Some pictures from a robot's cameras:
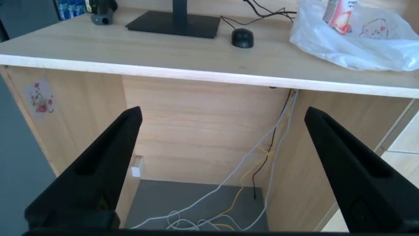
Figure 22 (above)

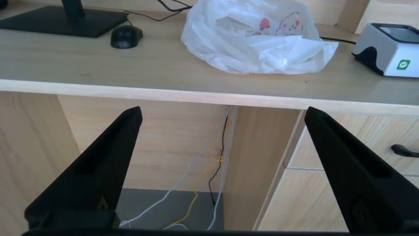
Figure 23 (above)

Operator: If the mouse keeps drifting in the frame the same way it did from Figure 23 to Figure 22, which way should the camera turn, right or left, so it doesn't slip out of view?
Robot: Right.
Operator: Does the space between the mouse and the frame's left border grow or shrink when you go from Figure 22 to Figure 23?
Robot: Shrink.
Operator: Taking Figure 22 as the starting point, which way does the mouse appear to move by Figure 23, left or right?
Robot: Left.
